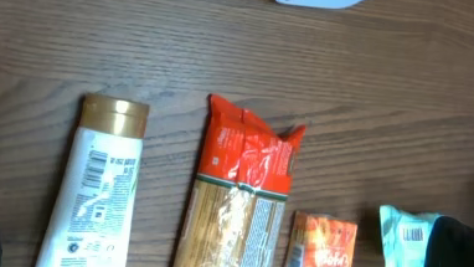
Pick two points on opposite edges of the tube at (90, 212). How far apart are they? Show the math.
Real size ~ 5.6 cm
Edge pixels: (54, 204), (130, 222)
Size in pixels = sqrt((130 - 54)**2 + (222 - 204)**2) = 78 px
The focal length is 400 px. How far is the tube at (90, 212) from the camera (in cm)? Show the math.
Depth = focal length * real size / size in pixels = 400 * 5.6 / 78 = 28.7 cm
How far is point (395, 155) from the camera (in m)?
0.426
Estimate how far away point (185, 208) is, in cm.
34.6
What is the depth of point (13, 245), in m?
0.299
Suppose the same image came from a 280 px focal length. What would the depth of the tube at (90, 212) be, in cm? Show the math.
Depth = focal length * real size / size in pixels = 280 * 5.6 / 78 = 20.1 cm
